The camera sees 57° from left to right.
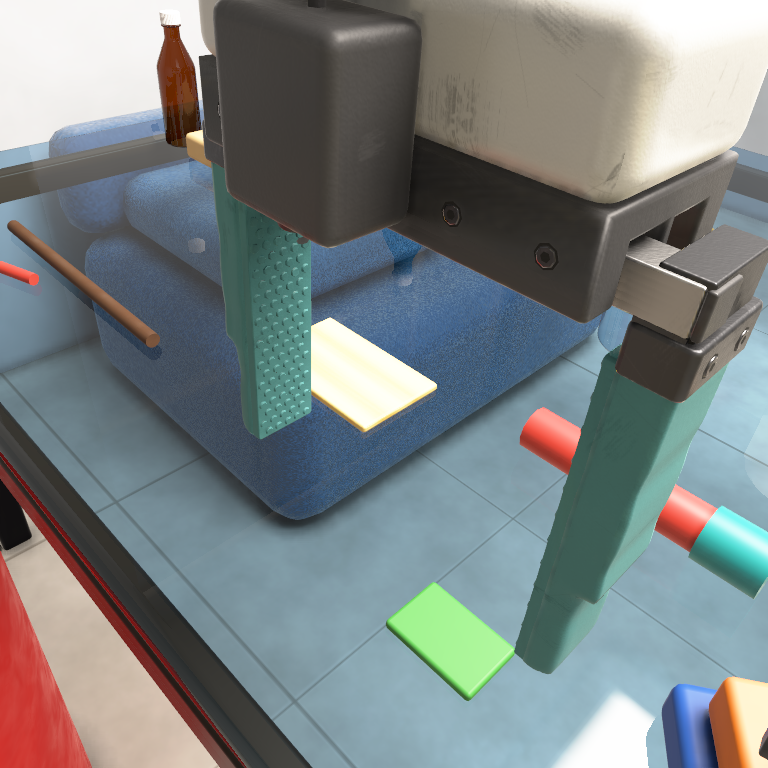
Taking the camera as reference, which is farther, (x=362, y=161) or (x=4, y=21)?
(x=4, y=21)

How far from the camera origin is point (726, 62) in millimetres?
107

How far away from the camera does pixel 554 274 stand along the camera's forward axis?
0.386ft

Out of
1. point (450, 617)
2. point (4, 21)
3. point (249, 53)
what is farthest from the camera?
point (4, 21)

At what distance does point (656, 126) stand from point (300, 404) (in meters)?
0.175

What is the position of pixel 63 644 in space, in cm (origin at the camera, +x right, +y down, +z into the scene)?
(-56.1, 45.6, 124.1)

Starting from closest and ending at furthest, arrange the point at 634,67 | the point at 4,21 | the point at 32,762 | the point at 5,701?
1. the point at 634,67
2. the point at 5,701
3. the point at 32,762
4. the point at 4,21

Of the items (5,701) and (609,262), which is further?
(5,701)

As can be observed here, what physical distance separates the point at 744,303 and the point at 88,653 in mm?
1334

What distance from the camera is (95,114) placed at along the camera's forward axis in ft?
5.556

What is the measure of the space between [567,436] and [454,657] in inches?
8.41

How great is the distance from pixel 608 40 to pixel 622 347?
5.1 centimetres

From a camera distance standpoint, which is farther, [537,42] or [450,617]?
[450,617]

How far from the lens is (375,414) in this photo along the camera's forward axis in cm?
65.1

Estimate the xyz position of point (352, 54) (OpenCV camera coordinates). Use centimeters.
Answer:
(-0.5, -5.0, 10.7)

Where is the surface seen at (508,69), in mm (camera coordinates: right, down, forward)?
(19, -48, 108)

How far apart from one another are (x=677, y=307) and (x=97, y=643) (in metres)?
1.342

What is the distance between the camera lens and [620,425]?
133mm

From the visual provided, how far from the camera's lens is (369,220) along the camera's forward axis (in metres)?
0.127

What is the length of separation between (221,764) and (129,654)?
866mm

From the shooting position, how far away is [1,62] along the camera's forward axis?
4.932 ft

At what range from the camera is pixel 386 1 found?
11.9 centimetres

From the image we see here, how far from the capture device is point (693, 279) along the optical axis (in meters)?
0.113
